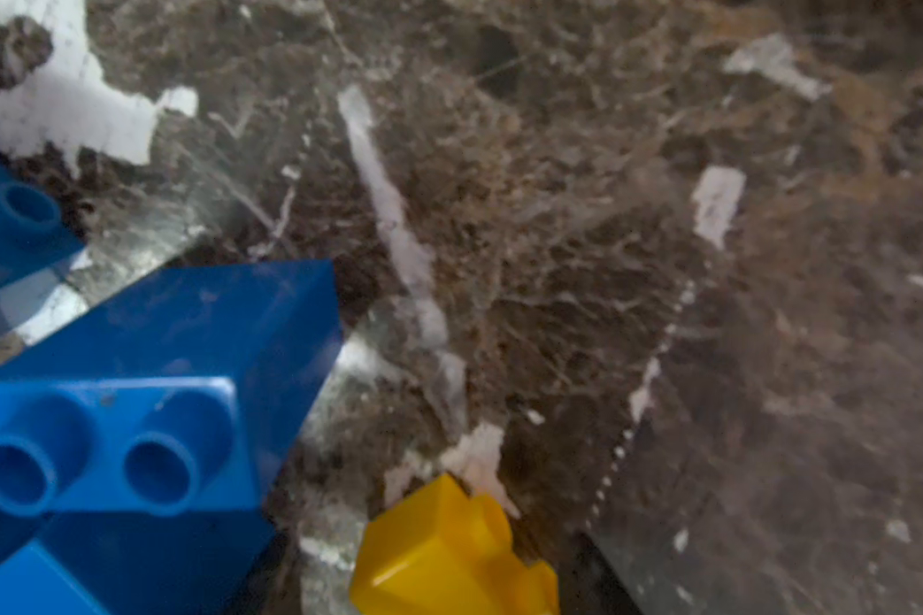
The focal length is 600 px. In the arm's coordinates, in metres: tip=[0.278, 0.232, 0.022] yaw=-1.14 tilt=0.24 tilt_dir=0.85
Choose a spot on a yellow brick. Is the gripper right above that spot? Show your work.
Yellow brick: at (444, 591)
Spot straight below the gripper: (426, 569)
Error right in the picture: about 0.003 m
Error up in the picture: about -0.003 m
Picture right, in the arm's axes = (cos(yaw), sin(yaw)) = (cos(-1.14), sin(-1.14)) = (0.418, -0.909)
Picture up, in the arm's axes = (-sin(yaw), cos(yaw)) = (0.909, 0.418)
Move = error right * picture right + error up * picture up = 0.003 * (0.418, -0.909) + (-0.003) * (0.909, 0.418) = (-0.001, -0.004) m
New position = tip + move = (0.278, 0.232) + (-0.001, -0.004) = (0.277, 0.228) m
Distance to move = sqrt((-0.001)^2 + (-0.004)^2) = 0.004 m
Lined up (within 0.02 m)? 0.004 < 0.02, so yes
